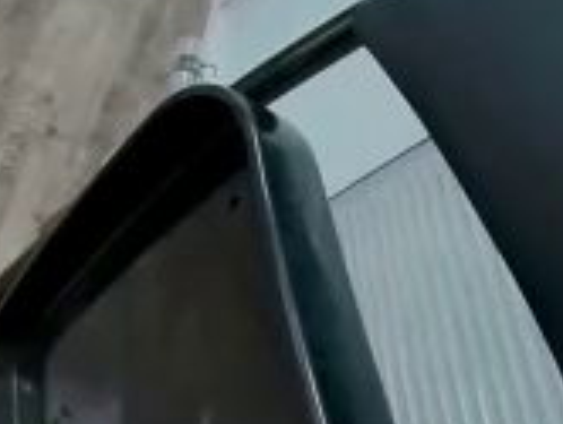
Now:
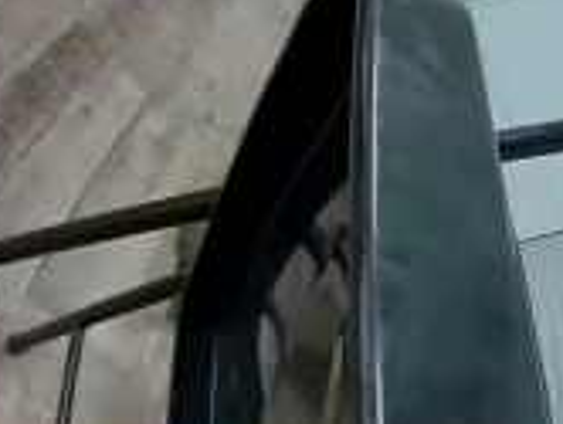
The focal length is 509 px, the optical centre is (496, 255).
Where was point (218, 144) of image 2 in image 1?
[67, 154]
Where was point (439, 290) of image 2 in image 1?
moved
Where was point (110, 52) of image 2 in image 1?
out of view
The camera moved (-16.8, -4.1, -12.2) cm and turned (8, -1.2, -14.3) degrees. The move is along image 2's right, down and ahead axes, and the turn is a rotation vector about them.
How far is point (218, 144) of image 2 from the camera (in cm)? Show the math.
In image 1: (67, 154)
Lens distortion: too large to triangulate
Depth by eye ≈ 99.5 cm
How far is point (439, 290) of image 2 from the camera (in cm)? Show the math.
In image 1: it moved, so can't triangulate
Depth by eye ≈ 11.5 cm
